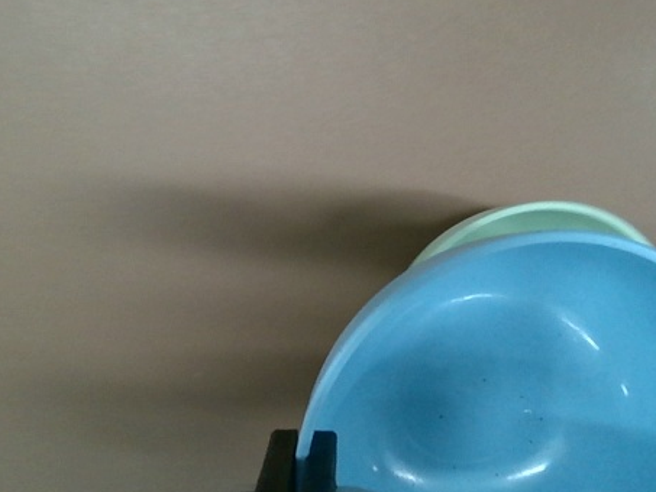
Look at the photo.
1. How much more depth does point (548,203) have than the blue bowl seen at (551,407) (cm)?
5.7
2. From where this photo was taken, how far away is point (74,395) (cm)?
28.4
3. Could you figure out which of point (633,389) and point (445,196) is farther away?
point (445,196)
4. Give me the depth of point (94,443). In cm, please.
29.1
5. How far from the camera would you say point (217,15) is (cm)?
24.8
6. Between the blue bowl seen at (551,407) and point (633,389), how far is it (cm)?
2.7
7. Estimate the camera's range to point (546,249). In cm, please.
16.4
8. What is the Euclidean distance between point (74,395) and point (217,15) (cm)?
19.8
